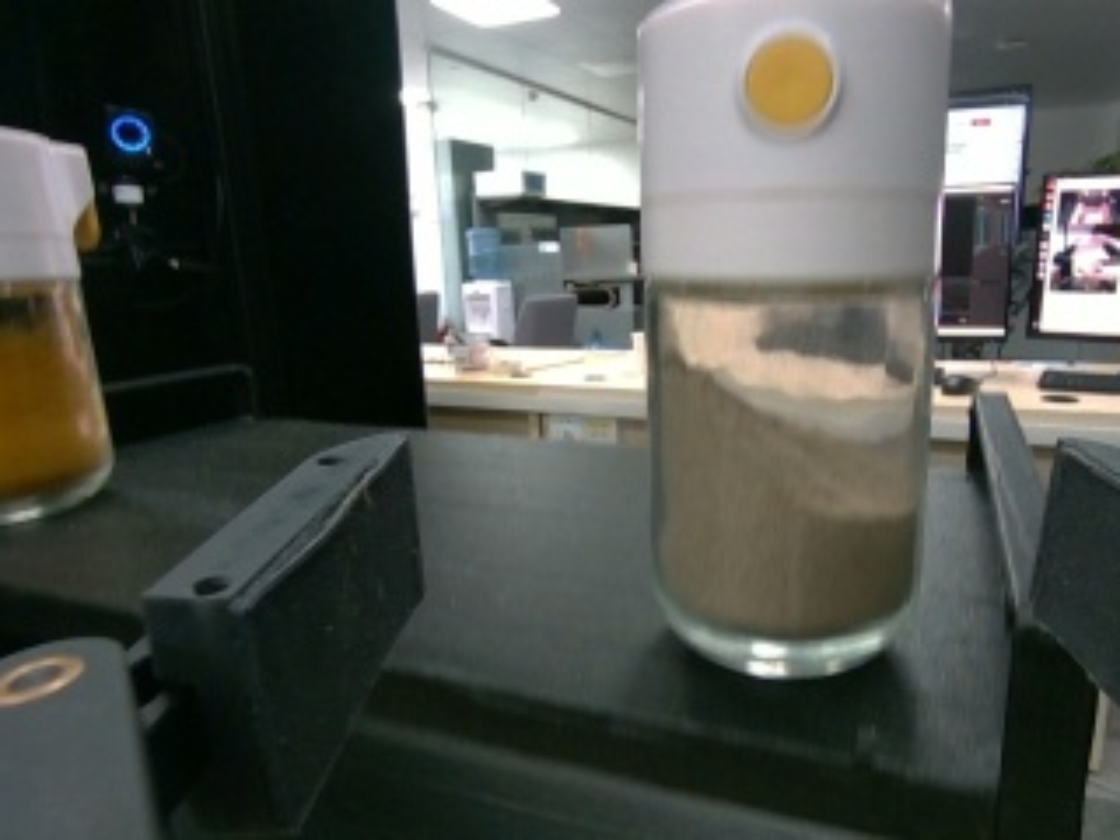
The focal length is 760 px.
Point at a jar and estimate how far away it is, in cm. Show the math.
Position in the image: (12, 449)
Endpoints: (12, 131), (12, 519)
Size in pixels = 519 − 131 = 388 px
Actual size ≈ 11.8 cm
Distance from the camera = focal length × actual size ÷ size in pixels = 760 × 11.8 ÷ 388 = 23.1 cm
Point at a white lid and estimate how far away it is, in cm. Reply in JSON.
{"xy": [1, 183], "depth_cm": 22.3}
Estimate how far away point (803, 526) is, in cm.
14.1
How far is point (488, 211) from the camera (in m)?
4.948
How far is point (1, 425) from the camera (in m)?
0.228
